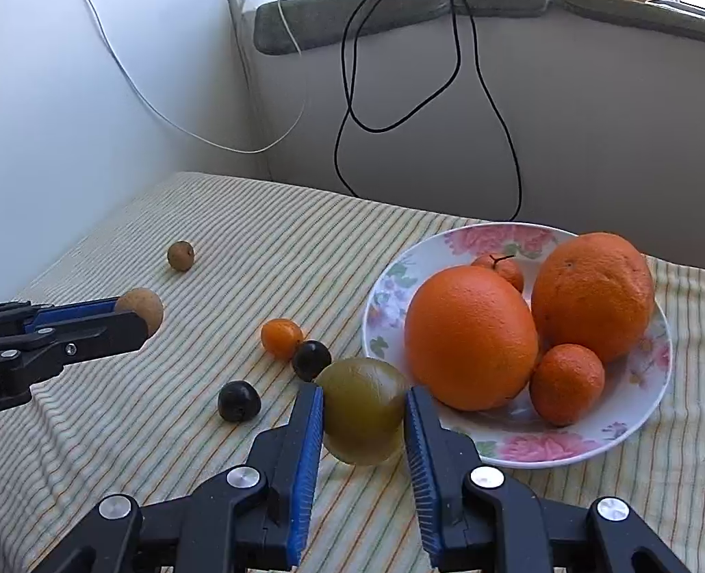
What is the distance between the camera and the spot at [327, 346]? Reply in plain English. Approximately 264 mm.
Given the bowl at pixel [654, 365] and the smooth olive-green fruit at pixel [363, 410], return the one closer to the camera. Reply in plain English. It looks like the smooth olive-green fruit is nearer.
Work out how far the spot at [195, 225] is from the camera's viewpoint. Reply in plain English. The depth is 407 mm.
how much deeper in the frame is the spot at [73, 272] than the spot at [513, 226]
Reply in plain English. 112 mm more distance.
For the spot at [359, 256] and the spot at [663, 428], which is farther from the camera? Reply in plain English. The more distant is the spot at [359, 256].
